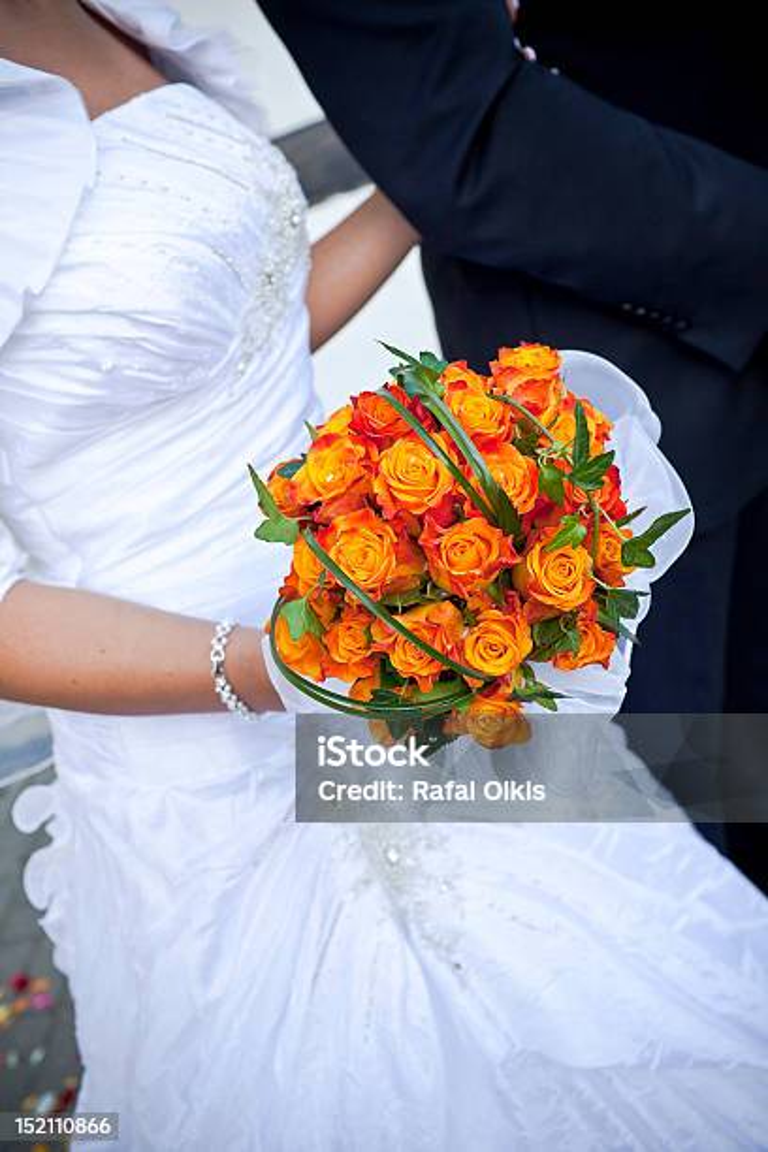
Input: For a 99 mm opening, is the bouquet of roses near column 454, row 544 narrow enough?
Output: no
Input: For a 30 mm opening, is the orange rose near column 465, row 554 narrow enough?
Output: no
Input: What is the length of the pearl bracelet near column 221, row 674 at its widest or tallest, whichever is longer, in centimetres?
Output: It comes to about 7 cm.
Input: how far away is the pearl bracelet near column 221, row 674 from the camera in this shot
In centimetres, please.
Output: The pearl bracelet near column 221, row 674 sits about 113 cm away.
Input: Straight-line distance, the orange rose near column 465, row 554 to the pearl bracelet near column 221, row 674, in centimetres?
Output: The distance is about 32 cm.
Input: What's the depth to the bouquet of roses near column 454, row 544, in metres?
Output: Depth: 0.87 m.
